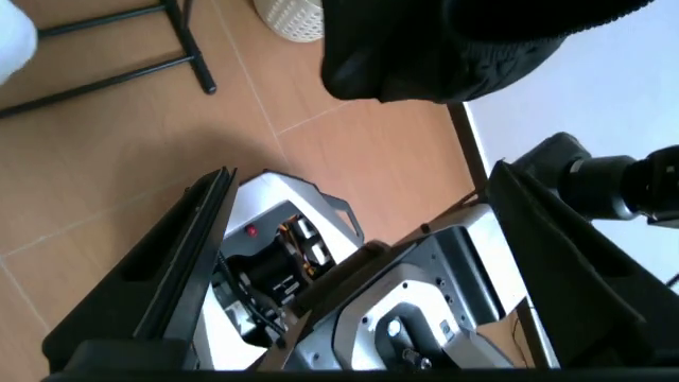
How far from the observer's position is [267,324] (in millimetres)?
960

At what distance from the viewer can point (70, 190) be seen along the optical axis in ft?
3.072

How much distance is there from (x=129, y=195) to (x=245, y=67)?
0.542 meters

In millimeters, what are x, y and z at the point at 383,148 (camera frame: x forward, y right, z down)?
(1402, 189, -173)

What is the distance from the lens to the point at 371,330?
0.331 metres

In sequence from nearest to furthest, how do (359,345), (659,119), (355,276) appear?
(359,345)
(355,276)
(659,119)

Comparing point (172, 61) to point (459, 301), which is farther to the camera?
point (172, 61)

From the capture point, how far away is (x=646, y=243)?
4.134 ft

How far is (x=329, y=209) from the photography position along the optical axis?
1004 mm

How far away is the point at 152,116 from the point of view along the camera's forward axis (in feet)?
3.387

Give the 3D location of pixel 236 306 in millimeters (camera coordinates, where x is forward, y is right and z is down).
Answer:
(937, -272, 312)

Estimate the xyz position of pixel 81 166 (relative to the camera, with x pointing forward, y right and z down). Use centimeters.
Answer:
(95.2, -70.7, -6.9)

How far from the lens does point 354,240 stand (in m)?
1.052

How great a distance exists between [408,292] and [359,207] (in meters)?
0.975

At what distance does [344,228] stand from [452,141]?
2.683 ft

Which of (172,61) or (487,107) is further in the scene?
(487,107)

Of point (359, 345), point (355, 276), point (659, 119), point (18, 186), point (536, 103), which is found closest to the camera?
point (359, 345)

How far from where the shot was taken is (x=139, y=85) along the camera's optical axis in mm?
1020

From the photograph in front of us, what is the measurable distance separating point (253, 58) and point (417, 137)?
0.737m

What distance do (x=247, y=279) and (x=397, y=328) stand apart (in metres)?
0.654

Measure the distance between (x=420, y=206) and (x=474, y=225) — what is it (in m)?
1.079

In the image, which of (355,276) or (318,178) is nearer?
(355,276)

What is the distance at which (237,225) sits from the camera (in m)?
0.892
